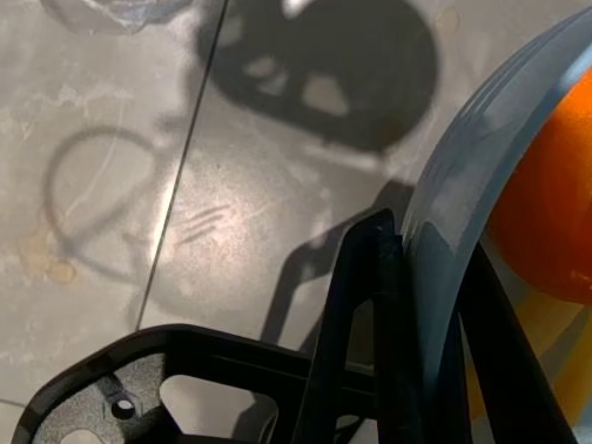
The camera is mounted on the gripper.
Prompt: the depth at the surface at x=59, y=75? Report lengths in mm.
Response: 681 mm

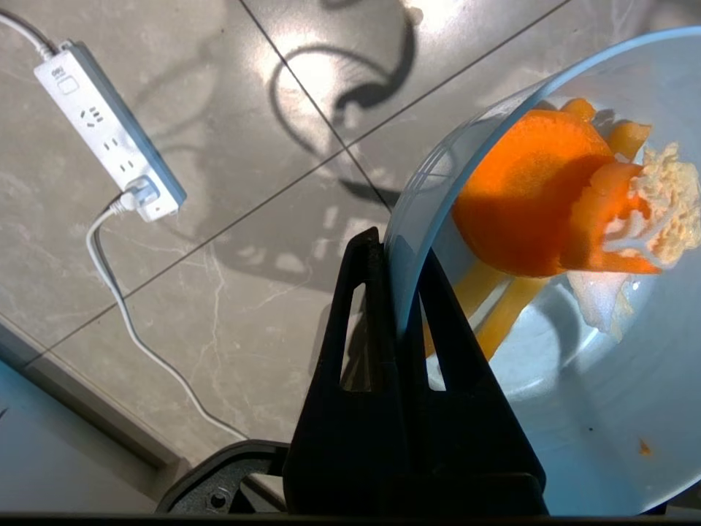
Prompt: the depth at the tiled floor near x=229, y=292? Report lengths in mm.
Response: 717 mm

